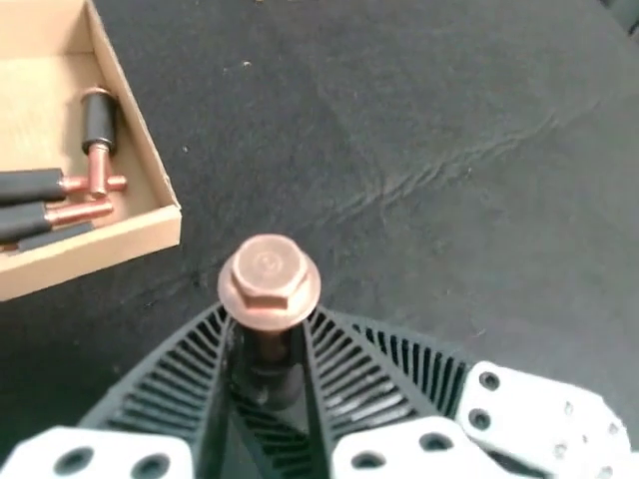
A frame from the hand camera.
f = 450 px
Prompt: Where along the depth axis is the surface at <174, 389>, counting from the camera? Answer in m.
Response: Approximately 0.090 m

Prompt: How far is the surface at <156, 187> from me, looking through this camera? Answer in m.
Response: Approximately 0.251 m

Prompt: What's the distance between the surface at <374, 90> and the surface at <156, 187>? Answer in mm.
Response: Approximately 184 mm

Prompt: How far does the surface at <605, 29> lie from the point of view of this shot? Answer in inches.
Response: Approximately 18.6 in

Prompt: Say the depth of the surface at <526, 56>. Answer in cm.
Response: Approximately 41.5 cm

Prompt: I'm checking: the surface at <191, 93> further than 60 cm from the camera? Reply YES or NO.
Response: NO

